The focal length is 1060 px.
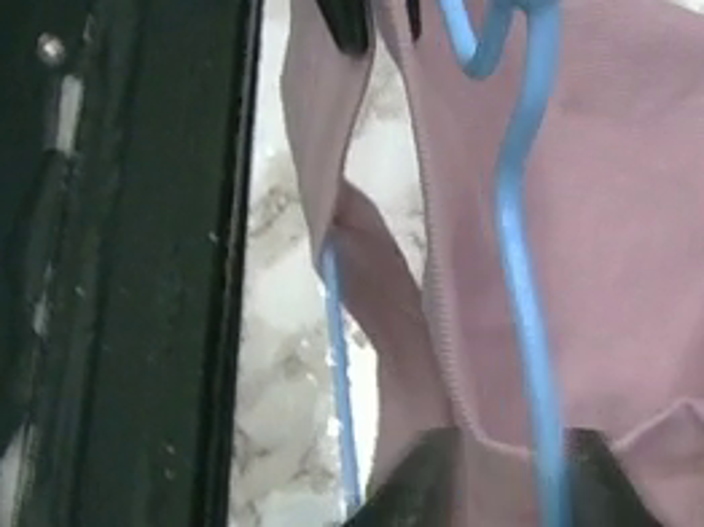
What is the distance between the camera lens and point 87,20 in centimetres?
46.5

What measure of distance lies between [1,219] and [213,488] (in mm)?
141

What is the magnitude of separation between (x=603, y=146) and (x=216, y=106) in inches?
6.88

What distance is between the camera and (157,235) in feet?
1.36

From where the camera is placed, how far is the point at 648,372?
290mm

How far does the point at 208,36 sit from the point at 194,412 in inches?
6.30

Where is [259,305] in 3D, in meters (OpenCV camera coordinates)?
(-0.032, 0.015, 0.390)

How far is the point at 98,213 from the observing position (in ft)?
1.39

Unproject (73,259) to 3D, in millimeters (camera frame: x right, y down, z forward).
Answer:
(-100, -1, 416)

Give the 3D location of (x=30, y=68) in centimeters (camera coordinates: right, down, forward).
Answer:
(-12.6, -7.8, 46.0)

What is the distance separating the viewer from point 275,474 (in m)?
0.36

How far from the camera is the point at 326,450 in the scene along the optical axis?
0.36 m

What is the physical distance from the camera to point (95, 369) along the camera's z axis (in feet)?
1.29

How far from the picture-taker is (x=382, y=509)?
0.11m

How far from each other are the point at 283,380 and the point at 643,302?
0.14m

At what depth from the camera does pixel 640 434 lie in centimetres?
26.4
